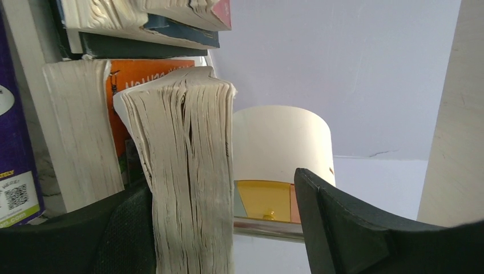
Q1. What is the fingertip distance to the purple book at (20, 194) in inches?
A1. 5.2

Q2. How much reach is still needed along the approach axis to get level with the orange book at (132, 72) in inches?
A2. 1.5

Q3. The orange book at (132, 72) sits on which side of the fingers, left or right?
A3. left

